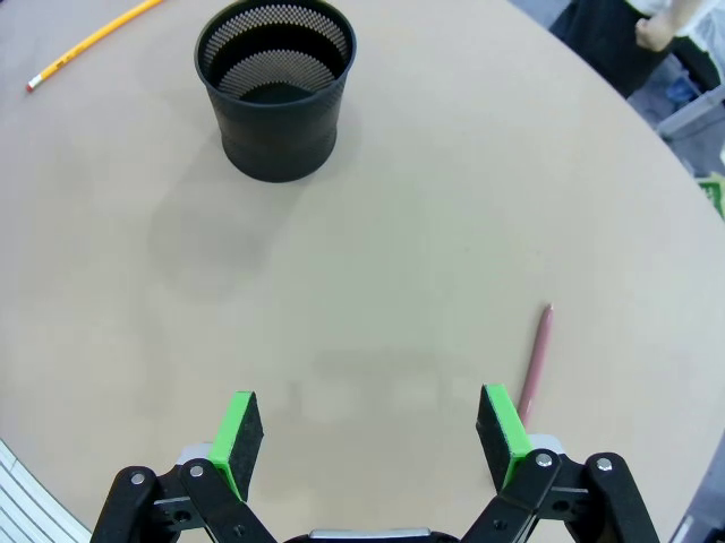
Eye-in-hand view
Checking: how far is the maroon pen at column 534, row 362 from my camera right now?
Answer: 27.8 cm
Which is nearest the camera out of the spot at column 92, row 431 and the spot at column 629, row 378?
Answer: the spot at column 92, row 431
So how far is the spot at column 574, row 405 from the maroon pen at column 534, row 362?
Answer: 5.6 cm
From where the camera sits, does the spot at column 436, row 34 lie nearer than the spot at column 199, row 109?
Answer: no
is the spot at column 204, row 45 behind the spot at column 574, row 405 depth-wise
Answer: no
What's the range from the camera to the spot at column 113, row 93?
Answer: 26.2 cm
